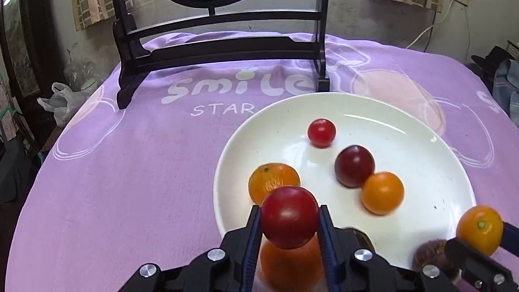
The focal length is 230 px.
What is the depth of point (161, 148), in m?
0.243
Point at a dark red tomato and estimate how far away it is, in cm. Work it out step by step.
Position in the image: (354, 165)
Opposite edges: (339, 182), (367, 150)
Span in the image = sqrt((367 - 339)**2 + (182 - 150)**2) = 43 px
Physical span ~ 4.0 cm
Depth = focal length * physical span / span in the image = 230 * 4.0 / 43 = 21.4 cm
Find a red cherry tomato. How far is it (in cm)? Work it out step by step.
Position in the image: (322, 132)
Opposite edges: (321, 118), (321, 148)
Span in the image = 148 - 118 = 30 px
Physical span ~ 3.2 cm
Depth = focal length * physical span / span in the image = 230 * 3.2 / 30 = 24.5 cm
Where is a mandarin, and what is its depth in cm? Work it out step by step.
Position in the image: (272, 180)
Opposite edges: (248, 191), (292, 168)
Span in the image = sqrt((292 - 248)**2 + (191 - 168)**2) = 50 px
Physical span ~ 4.0 cm
Depth = focal length * physical span / span in the image = 230 * 4.0 / 50 = 18.4 cm
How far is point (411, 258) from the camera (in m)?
0.165
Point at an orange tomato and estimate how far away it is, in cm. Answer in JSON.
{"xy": [381, 193], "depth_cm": 17.9}
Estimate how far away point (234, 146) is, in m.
0.213
